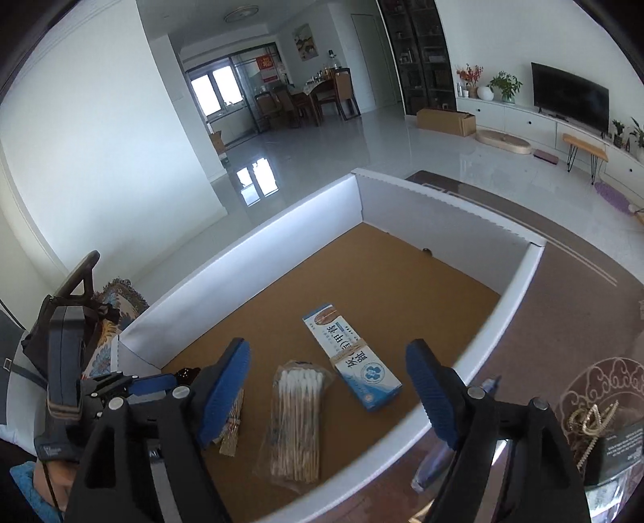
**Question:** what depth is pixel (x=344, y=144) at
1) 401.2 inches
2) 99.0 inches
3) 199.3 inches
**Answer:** 2)

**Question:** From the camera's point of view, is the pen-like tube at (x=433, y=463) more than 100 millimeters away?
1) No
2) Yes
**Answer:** 2)

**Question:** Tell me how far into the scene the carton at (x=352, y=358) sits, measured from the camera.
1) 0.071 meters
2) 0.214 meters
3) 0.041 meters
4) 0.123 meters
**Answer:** 2)

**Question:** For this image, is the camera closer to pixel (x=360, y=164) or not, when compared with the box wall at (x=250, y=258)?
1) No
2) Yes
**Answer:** 1)

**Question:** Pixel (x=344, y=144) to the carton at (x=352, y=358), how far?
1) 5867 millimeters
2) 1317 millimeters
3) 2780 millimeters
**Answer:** 3)

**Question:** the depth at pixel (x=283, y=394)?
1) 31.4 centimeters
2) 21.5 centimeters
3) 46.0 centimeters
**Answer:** 2)

